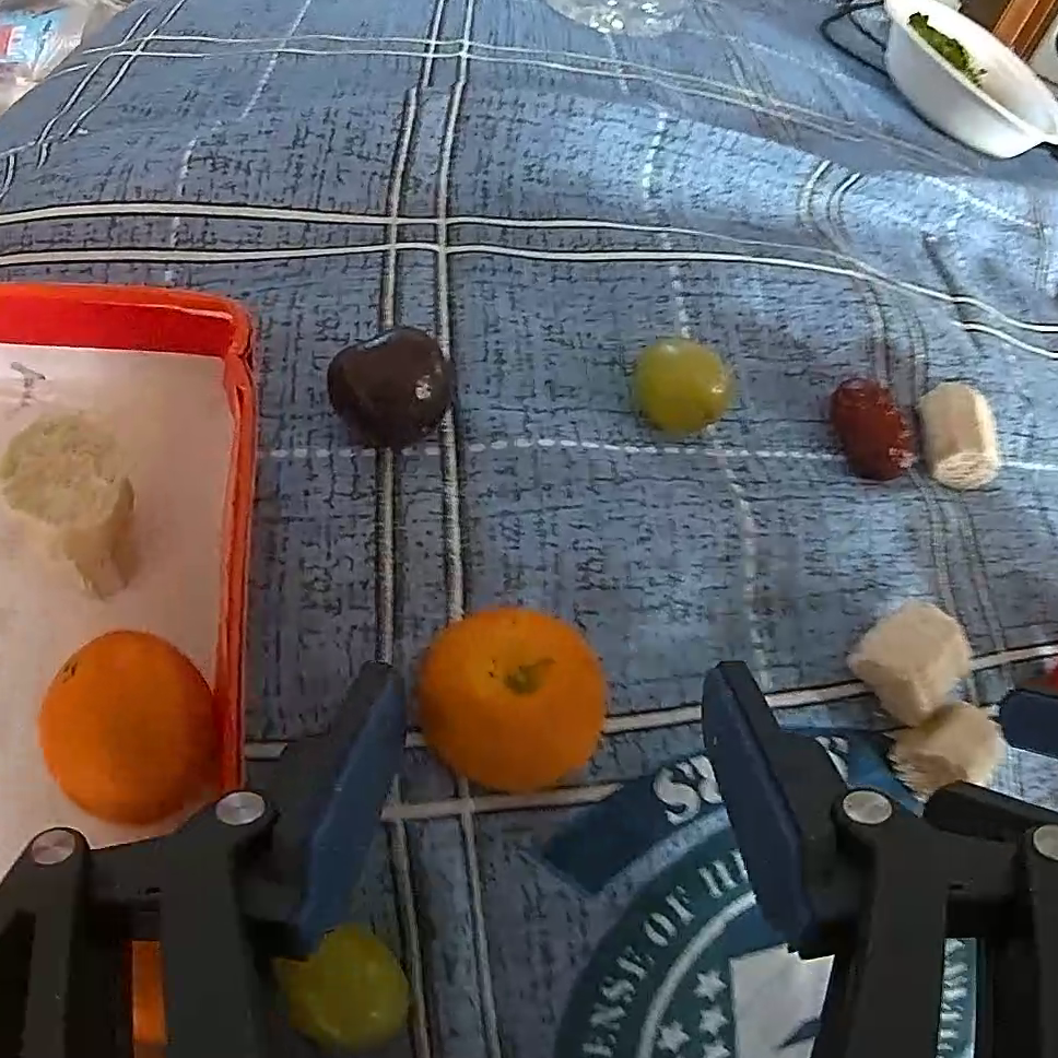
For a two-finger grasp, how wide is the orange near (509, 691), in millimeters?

about 35 mm

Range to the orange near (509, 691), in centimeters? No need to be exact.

about 11 cm

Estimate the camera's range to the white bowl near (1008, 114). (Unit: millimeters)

about 274 mm

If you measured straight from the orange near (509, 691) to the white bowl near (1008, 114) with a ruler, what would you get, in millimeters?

about 406 mm

